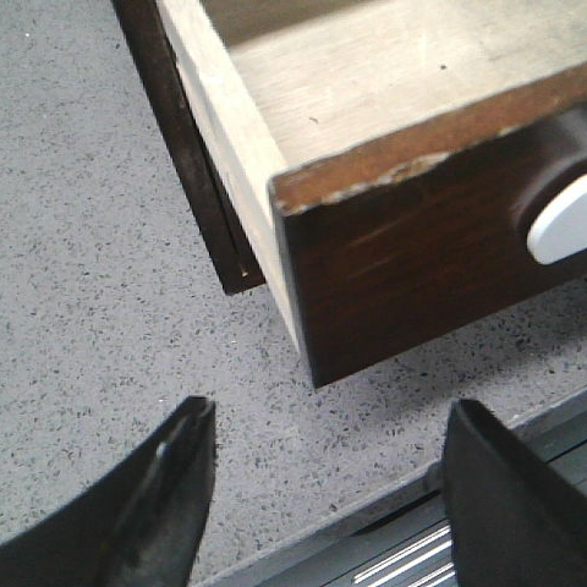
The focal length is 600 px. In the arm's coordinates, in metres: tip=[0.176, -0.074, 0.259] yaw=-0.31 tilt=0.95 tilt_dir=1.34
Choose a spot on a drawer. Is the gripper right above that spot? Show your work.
Drawer: at (390, 140)
Going straight down, the gripper lands at: (358, 561)
Gap right in the picture ≈ 0.014 m
Gap up in the picture ≈ 0.040 m
Picture right, in the arm's axes = (cos(yaw), sin(yaw)) = (cos(-0.31), sin(-0.31)) = (0.952, -0.305)
Picture up, in the arm's axes = (-sin(yaw), cos(yaw)) = (0.305, 0.952)
Move = gap right × picture right + gap up × picture up = 0.014 × (0.952, -0.305) + 0.040 × (0.305, 0.952) = (0.026, 0.034) m
Target = tip + move = (0.176, -0.074) + (0.026, 0.034) = (0.202, -0.040) m
Distance to move = √(0.026² + 0.034²) = 0.043 m
Lined up (within 0.02 m)? 0.043 ≥ 0.02, so no
